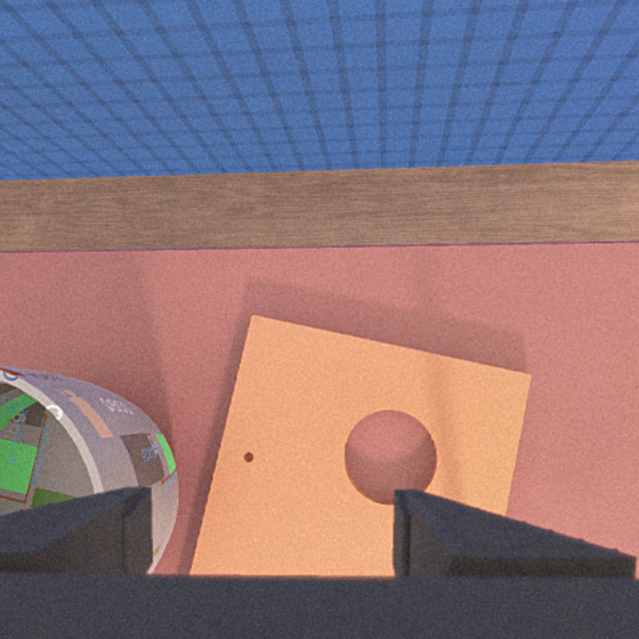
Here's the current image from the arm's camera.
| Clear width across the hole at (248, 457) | 6 millimeters |
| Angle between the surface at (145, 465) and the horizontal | 86 deg |
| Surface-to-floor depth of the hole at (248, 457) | 5 millimeters |
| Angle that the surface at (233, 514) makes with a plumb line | 90 deg |
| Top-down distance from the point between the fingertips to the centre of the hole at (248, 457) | 56 millimeters |
